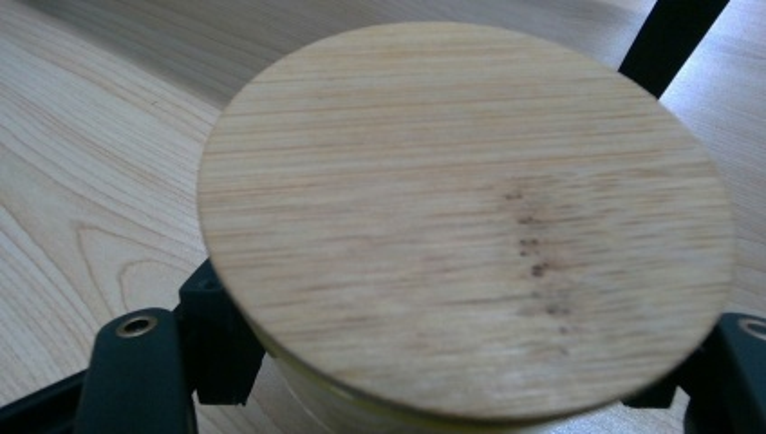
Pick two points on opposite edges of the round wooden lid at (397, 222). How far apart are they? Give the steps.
Real size ≈ 5.9 cm
Endpoints: (201, 222), (730, 222)
Size in pixels = 730 - 201 = 529 px
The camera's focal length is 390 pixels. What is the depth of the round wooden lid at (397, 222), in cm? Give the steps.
Depth = focal length · real size / size in pixels = 390 · 5.9 / 529 = 4.3 cm
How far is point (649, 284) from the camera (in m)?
0.04
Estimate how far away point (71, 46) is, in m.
0.22
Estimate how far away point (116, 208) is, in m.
0.15
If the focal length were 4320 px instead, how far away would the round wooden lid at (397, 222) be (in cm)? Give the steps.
Depth = focal length · real size / size in pixels = 4320 · 5.9 / 529 = 48.2 cm
